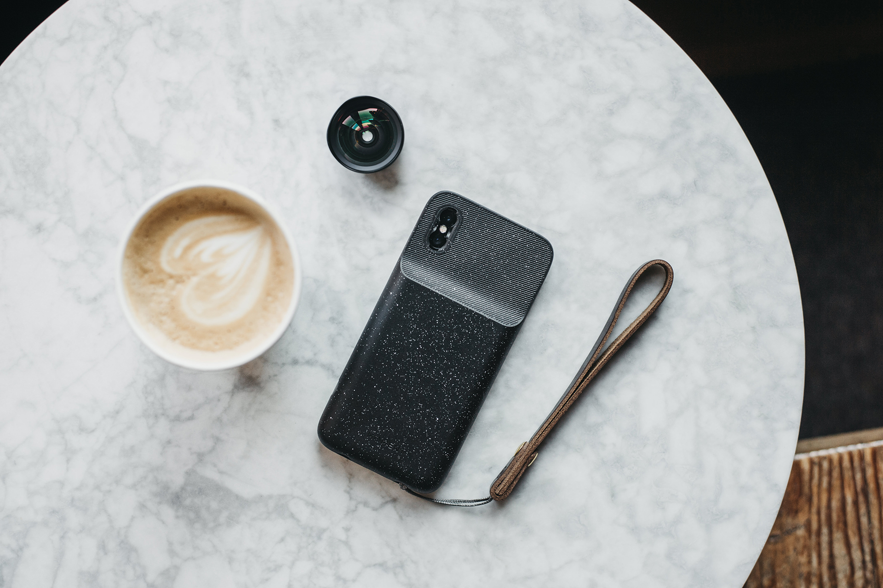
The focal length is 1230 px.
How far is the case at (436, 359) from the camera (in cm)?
66.2
